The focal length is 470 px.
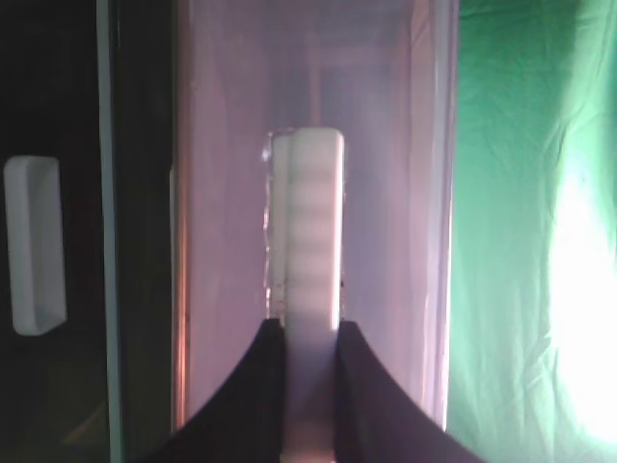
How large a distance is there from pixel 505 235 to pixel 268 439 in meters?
0.449

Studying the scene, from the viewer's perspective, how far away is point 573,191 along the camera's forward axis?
0.467m

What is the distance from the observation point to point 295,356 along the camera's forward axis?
4.03 inches

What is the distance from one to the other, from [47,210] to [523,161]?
412 mm

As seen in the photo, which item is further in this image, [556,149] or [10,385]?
[556,149]

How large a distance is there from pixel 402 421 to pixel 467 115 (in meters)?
0.450

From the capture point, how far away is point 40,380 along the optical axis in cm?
29.5

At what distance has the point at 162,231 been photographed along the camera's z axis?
27.5 cm

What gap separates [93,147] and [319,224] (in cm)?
22.7

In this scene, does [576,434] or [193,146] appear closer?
[193,146]

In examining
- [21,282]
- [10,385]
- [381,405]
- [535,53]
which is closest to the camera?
[381,405]

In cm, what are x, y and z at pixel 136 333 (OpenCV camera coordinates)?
(-10.4, 7.1, 28.5)

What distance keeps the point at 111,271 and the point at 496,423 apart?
16.53 inches

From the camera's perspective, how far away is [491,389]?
0.493 meters

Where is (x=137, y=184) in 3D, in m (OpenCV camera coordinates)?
(-0.101, -0.017, 0.277)

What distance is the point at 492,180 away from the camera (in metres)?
0.474

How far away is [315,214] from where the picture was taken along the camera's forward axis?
10.3 centimetres

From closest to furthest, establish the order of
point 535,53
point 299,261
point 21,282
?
point 299,261 < point 21,282 < point 535,53

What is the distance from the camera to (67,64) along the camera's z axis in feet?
0.934

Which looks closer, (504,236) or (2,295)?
(2,295)

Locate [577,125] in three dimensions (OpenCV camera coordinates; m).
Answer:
(0.259, -0.086, 0.461)

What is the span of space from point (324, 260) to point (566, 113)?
445 millimetres

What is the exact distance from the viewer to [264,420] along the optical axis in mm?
74
